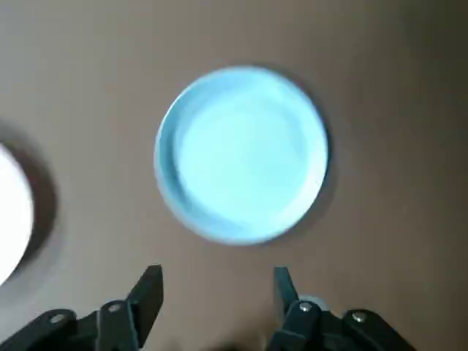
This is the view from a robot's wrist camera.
Prompt: Say the white plate at pixel (17, 210) is blown leftward. Does it drift toward the edge or the middle of the image?
a. the middle
b. the edge
Response: b

Prompt: Pulling the white plate at pixel (17, 210) to centre it in the picture: is the trailing edge its left or right side?
a. right
b. left
Response: b

